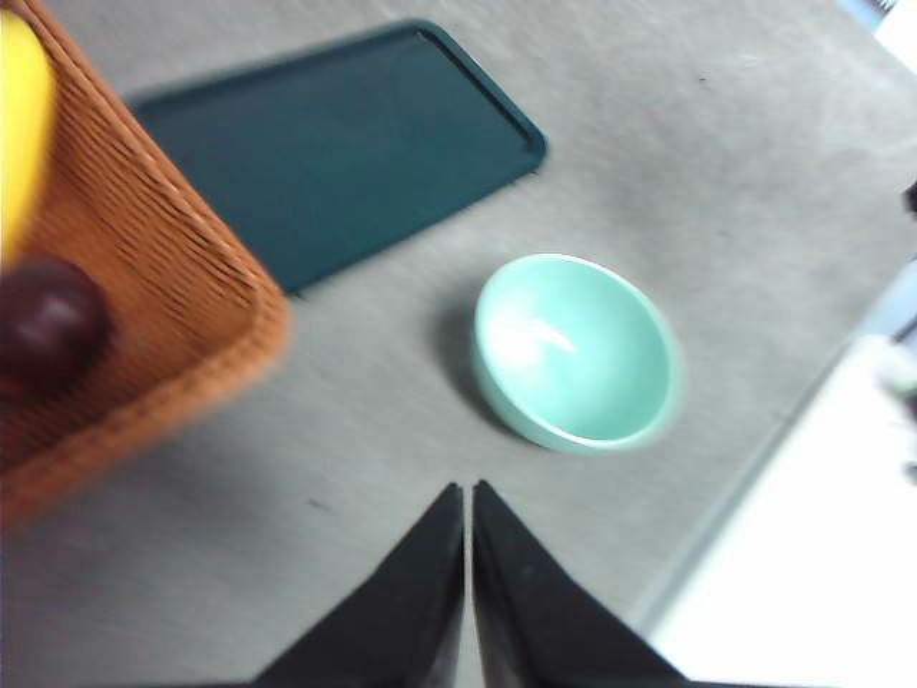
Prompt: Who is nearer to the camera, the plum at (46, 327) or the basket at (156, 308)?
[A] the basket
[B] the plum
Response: [B] the plum

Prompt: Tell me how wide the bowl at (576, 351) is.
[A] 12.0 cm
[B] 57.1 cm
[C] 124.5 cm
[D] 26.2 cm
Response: [A] 12.0 cm

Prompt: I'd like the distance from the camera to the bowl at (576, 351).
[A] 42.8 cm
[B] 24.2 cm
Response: [A] 42.8 cm

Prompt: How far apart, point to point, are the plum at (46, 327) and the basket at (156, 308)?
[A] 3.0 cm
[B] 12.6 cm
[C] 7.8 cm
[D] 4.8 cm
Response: [C] 7.8 cm

